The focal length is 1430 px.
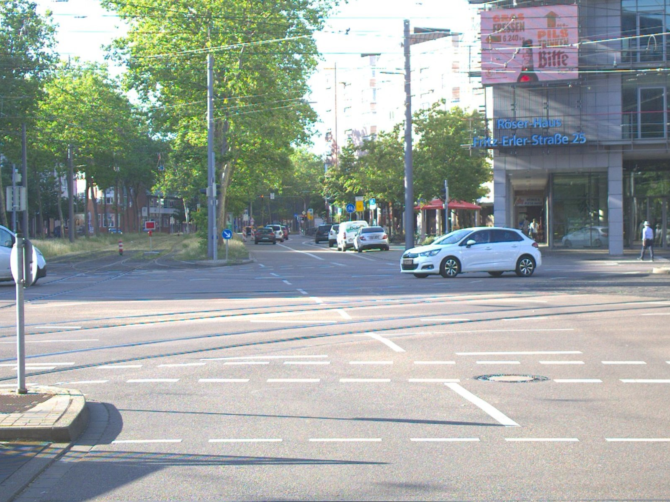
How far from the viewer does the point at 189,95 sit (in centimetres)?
6636

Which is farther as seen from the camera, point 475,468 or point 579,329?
point 579,329

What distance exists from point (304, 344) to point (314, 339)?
0.73m

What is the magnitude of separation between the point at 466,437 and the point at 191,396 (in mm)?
3318

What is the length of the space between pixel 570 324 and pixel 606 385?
7603 millimetres

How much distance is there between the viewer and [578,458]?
9.57 m

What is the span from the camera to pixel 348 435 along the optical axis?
34.8 ft

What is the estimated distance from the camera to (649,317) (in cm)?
2295

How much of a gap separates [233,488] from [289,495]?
1.73 feet

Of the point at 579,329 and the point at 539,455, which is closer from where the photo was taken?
the point at 539,455

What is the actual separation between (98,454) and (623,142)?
54218mm

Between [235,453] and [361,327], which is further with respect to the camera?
[361,327]

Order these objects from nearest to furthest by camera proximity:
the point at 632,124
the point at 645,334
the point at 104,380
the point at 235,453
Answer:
the point at 235,453, the point at 104,380, the point at 645,334, the point at 632,124

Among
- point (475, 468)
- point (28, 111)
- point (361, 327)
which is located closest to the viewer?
point (475, 468)

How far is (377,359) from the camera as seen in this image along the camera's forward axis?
54.3 ft

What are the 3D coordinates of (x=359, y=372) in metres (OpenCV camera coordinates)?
(0.26, 1.27, 15.09)

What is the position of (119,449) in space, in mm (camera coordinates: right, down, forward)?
(-1504, 1377, 10044)

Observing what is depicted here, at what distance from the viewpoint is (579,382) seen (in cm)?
1410

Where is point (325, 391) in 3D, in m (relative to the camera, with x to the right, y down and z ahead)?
(-0.09, 1.31, 13.45)

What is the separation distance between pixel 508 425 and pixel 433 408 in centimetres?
104

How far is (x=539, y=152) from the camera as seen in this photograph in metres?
64.1

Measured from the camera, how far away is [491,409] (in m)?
12.0

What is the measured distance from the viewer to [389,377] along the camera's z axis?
1468 cm
